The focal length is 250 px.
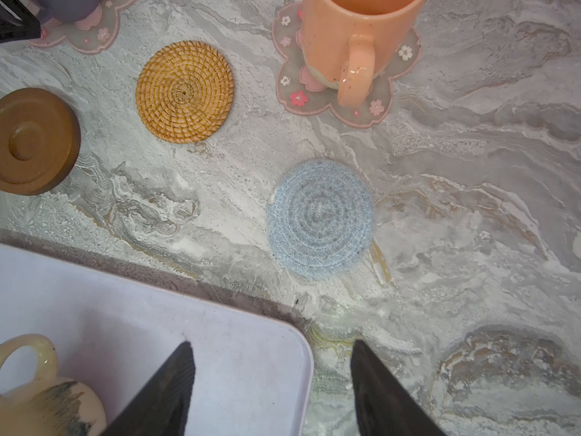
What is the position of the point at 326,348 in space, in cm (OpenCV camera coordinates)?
(3.3, 11.5, 24.3)

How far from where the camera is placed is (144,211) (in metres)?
0.250

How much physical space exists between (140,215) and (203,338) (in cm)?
13.2

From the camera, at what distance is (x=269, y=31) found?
0.891 feet

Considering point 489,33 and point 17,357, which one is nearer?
point 17,357

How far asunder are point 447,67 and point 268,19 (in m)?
0.194

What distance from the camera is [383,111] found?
0.265m

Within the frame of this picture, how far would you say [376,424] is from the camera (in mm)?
82

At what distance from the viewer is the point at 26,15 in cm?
21.0

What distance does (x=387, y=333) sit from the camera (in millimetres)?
246

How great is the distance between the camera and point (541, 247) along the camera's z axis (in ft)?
0.844

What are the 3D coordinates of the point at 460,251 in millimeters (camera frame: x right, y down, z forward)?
(159, 29, 255)

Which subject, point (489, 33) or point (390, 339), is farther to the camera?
point (489, 33)

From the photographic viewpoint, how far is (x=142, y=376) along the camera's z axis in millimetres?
233

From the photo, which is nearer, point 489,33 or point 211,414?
point 211,414

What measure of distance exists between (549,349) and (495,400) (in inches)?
2.53

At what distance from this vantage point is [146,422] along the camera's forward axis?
0.062 meters

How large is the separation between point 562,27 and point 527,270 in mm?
235

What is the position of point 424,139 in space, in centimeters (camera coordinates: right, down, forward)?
(13.3, -7.4, 26.5)

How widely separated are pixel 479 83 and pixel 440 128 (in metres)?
0.060

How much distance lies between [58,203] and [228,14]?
268mm
